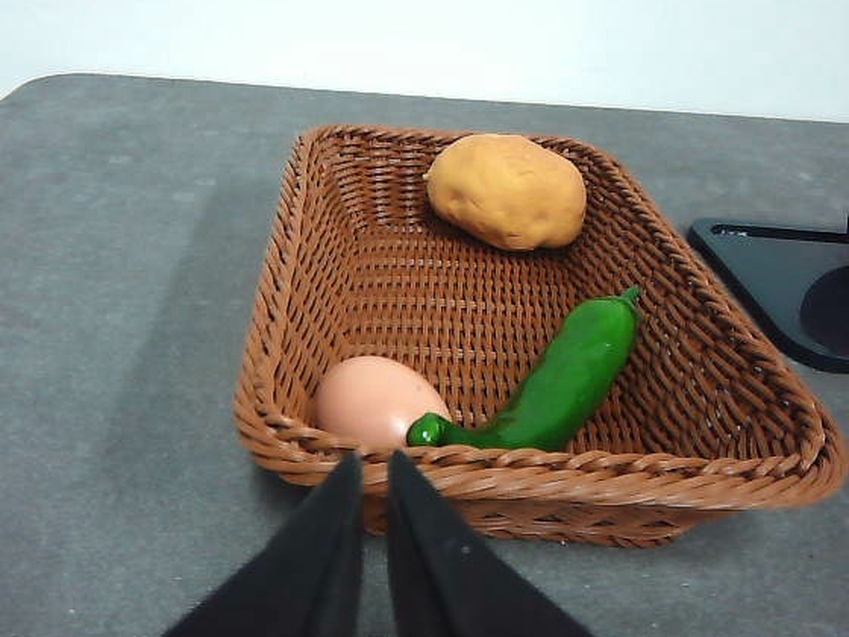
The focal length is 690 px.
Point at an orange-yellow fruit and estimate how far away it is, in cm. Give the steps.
Location: (508, 193)
Opposite edges: (436, 155), (581, 228)
Apparent span = √((581 − 436)² + (228 − 155)²) = 162 px
True span ≈ 9.3 cm
Distance from the camera = focal length × true span / apparent span = 690 × 9.3 / 162 = 39.6 cm
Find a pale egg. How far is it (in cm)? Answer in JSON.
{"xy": [379, 402], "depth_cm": 24.1}
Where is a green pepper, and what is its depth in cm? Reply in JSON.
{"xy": [554, 382], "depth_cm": 27.2}
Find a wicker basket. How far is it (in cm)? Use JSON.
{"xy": [335, 232], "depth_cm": 39.1}
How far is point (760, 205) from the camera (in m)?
0.540
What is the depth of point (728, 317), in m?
0.274
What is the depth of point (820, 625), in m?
0.235
